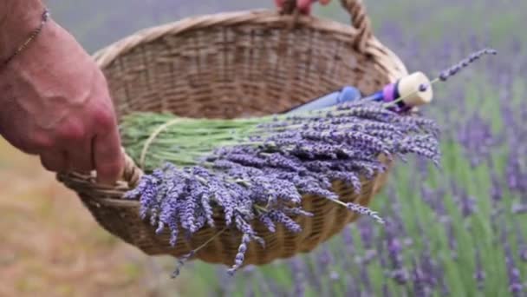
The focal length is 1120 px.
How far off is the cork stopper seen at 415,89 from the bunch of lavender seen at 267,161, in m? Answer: 0.19
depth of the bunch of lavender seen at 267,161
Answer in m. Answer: 1.22
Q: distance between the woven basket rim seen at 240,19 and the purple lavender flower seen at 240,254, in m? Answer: 0.62
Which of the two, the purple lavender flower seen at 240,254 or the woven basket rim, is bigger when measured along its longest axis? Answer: woven basket rim
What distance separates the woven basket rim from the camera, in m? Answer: 1.60
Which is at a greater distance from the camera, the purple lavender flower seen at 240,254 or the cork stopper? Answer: cork stopper
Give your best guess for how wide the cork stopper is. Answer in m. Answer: 0.04
